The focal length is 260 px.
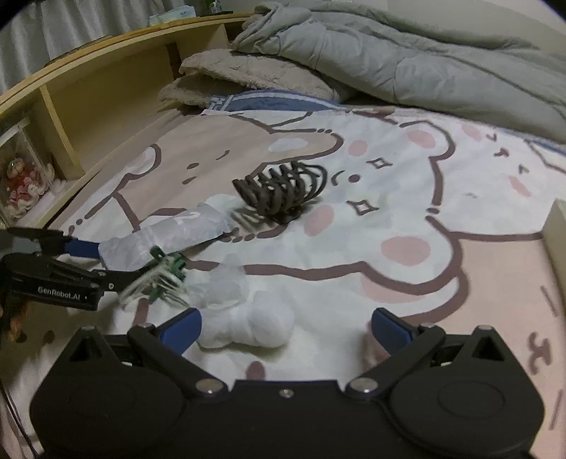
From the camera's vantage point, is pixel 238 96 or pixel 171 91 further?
pixel 171 91

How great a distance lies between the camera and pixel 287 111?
49.0 cm

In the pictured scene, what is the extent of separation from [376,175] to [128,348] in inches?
12.70

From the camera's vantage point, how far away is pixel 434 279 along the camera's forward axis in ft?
0.64

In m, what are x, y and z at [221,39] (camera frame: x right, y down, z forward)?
(-0.251, -0.774, 0.743)

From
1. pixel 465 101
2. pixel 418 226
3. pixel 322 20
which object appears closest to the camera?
pixel 418 226

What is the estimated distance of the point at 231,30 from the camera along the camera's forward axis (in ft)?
2.55

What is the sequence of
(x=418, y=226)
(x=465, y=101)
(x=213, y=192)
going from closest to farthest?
(x=418, y=226), (x=213, y=192), (x=465, y=101)

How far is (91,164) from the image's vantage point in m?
0.49

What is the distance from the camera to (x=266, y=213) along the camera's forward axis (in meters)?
0.29

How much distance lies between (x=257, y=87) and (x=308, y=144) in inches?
10.22

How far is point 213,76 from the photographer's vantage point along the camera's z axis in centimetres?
56.2

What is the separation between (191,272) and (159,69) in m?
0.99

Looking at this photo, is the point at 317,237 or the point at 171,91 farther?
the point at 171,91

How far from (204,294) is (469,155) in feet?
1.29

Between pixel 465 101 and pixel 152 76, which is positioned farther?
pixel 152 76

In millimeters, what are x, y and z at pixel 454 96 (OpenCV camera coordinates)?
(383, -344, 449)

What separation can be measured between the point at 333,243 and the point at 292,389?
0.20 meters

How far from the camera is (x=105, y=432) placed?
0.03 meters

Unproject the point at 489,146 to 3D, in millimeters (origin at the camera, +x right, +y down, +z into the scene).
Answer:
(324, -160, 310)

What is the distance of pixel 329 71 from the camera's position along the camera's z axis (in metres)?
0.53

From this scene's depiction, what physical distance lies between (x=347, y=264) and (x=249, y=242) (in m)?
0.10

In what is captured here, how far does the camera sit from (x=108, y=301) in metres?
0.21
